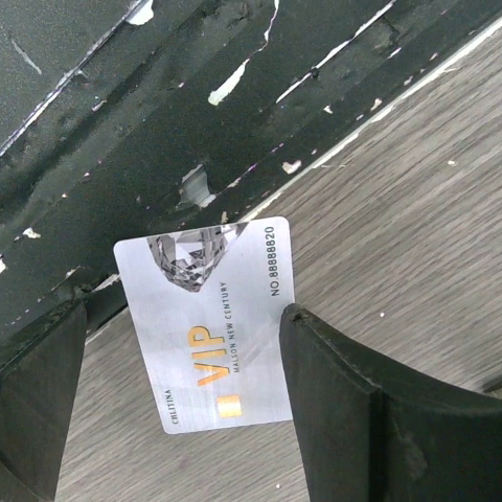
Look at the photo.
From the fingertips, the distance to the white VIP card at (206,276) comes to 1.5cm.
